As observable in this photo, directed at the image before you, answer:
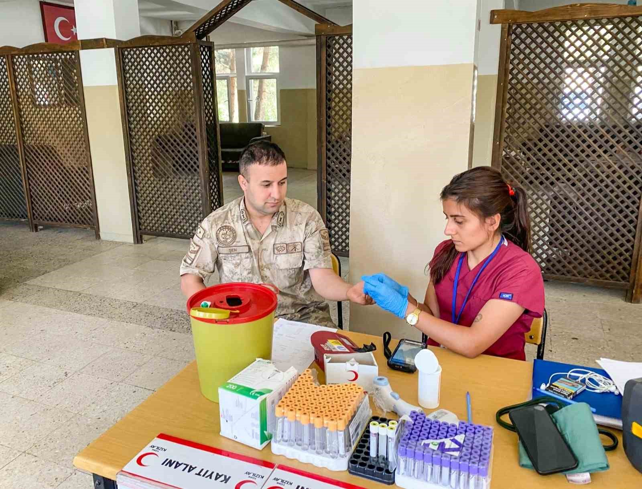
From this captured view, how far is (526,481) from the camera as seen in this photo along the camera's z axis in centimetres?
95

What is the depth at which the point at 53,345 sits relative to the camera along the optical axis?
3100 mm

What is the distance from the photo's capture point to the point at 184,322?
3.43m

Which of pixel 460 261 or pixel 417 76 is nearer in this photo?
pixel 460 261

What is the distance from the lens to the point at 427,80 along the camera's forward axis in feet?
7.23

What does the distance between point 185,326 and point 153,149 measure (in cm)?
248

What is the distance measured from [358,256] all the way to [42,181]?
4.72 meters

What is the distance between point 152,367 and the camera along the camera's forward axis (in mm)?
2826

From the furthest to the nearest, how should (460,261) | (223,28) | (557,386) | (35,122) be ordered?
(223,28), (35,122), (460,261), (557,386)

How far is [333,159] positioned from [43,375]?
2.64m

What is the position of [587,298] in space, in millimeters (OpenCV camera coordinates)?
(1982, 400, 3793)

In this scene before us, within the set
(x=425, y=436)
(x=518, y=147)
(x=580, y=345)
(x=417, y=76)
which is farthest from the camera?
(x=518, y=147)

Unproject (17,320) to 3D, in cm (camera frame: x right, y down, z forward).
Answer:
(-207, 52, 348)

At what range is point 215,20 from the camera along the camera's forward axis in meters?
5.48

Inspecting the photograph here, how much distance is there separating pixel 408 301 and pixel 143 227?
438 centimetres

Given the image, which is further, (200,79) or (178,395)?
(200,79)

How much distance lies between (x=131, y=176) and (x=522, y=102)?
3.76 m

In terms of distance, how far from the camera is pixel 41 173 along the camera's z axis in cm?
574

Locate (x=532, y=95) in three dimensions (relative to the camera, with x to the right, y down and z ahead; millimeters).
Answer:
(1560, -1097, 3760)

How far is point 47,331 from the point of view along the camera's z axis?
3.29 meters

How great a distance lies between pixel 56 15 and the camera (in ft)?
26.6

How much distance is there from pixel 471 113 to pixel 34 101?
5.09 m

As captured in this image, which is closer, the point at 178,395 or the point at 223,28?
the point at 178,395
